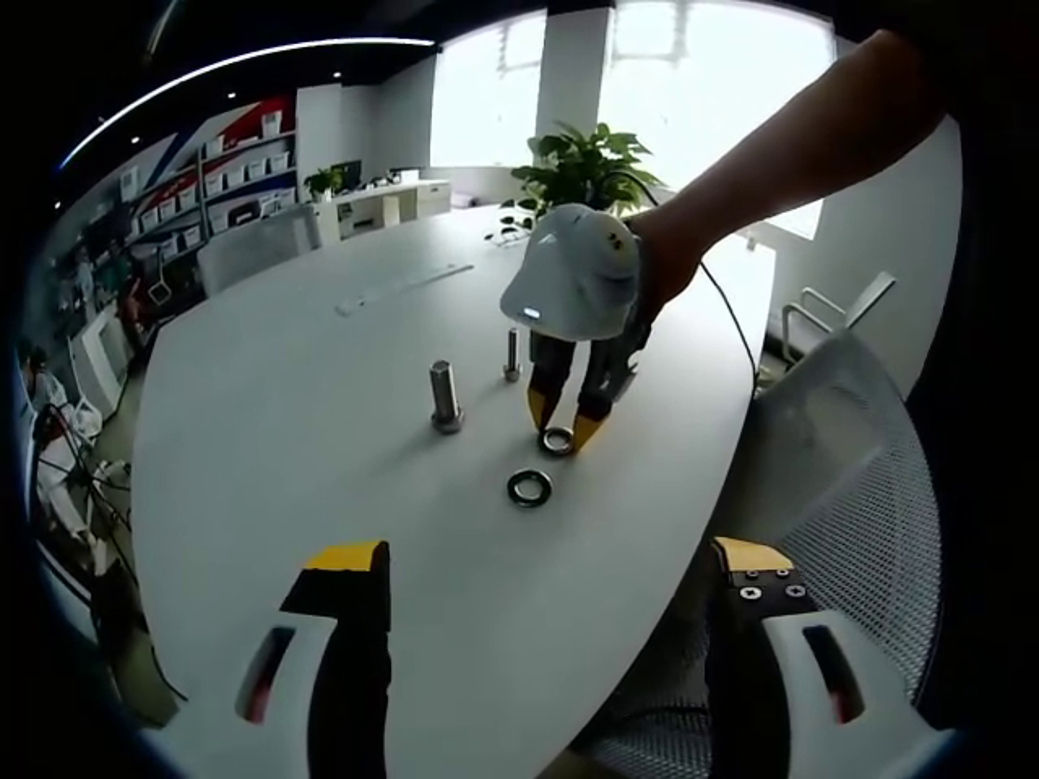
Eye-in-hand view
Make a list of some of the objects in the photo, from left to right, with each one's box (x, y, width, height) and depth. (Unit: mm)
- white desk: [133, 208, 620, 571]; 344 mm
- green potted plant: [304, 167, 39, 34]; 2677 mm
- metal bolt: [430, 360, 34, 75]; 307 mm
- green potted plant: [485, 122, 177, 118]; 795 mm
- metal bolt: [503, 328, 18, 55]; 375 mm

